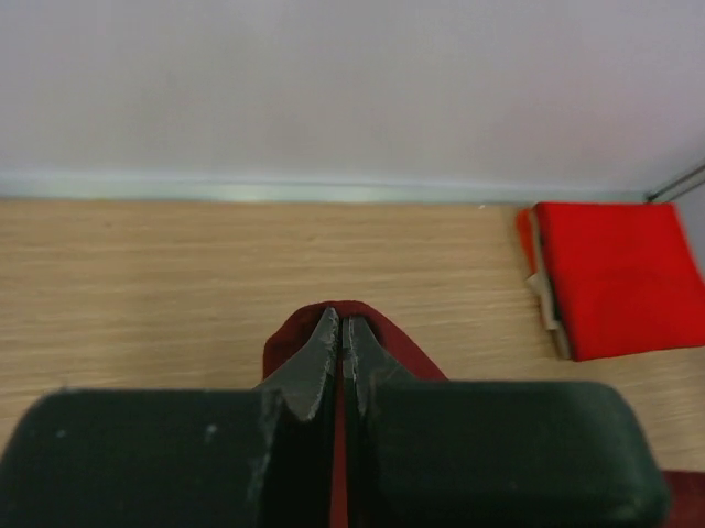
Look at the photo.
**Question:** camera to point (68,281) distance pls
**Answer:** Around 0.459 m

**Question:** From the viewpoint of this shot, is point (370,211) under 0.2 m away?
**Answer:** Nope

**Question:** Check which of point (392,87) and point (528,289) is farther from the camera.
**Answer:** Point (528,289)

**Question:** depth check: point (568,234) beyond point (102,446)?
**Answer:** Yep

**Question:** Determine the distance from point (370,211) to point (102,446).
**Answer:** Around 0.565 m

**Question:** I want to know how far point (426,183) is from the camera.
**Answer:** Around 0.628 m

